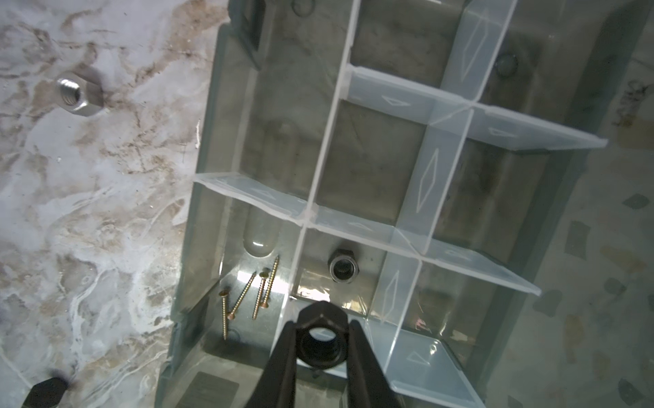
Question: Quick check: the black nut at (323,354) wider than 5 cm?
[1] No
[2] Yes
Answer: 1

Question: Estimate the camera's range to the black nut at (323,354).
[1] 3.9 cm
[2] 5.9 cm
[3] 8.9 cm
Answer: 3

